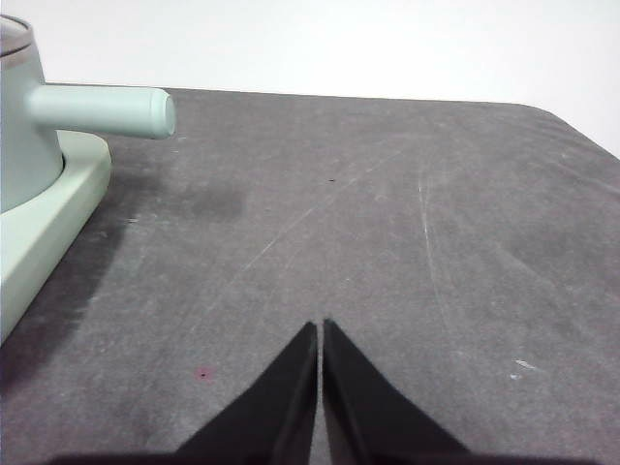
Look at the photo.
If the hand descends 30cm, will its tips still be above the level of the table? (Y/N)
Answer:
N
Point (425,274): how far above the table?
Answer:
around 0.0cm
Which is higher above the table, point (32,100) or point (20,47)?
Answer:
point (20,47)
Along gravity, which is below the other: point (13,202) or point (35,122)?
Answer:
point (13,202)
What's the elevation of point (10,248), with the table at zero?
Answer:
around 5.4cm
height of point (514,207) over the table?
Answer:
around 0.0cm
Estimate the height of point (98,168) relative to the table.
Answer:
around 5.2cm
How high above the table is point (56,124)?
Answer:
around 9.9cm
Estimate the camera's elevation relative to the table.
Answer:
around 21.1cm
